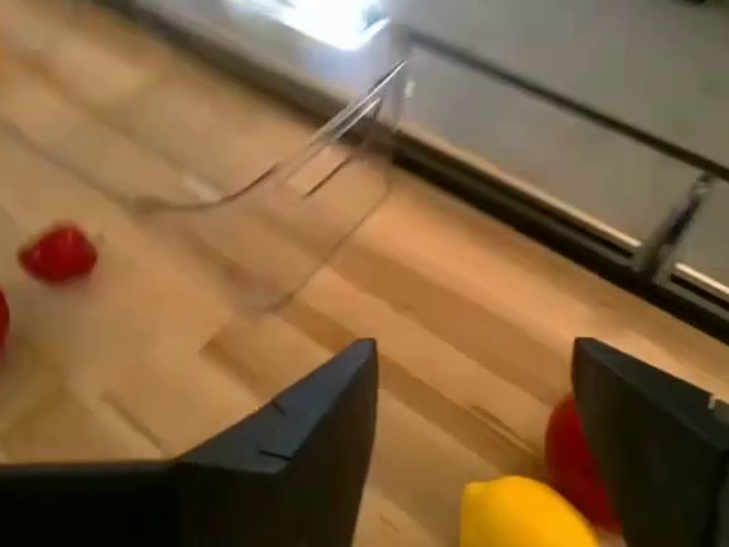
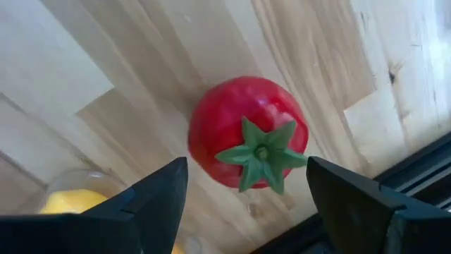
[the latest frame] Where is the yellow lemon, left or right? Left.
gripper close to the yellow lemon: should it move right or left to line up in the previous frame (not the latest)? Right.
